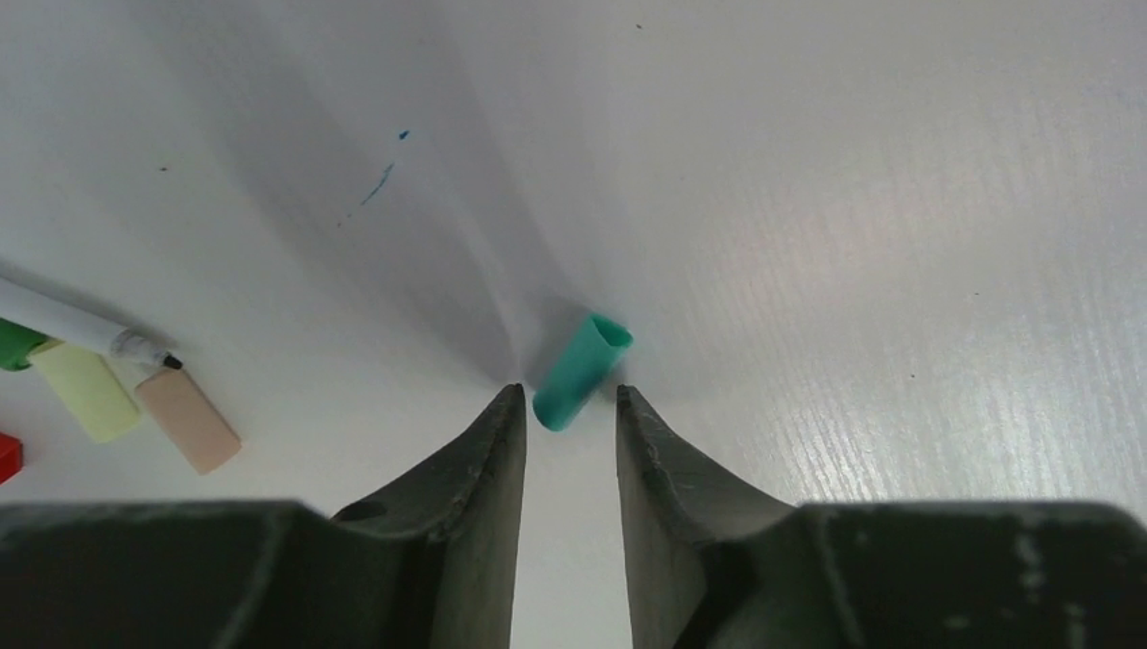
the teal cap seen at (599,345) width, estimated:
0.4 inches.
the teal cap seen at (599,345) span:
1.3 inches.
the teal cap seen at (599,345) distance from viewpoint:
5.4 inches.
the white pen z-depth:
5.9 inches.
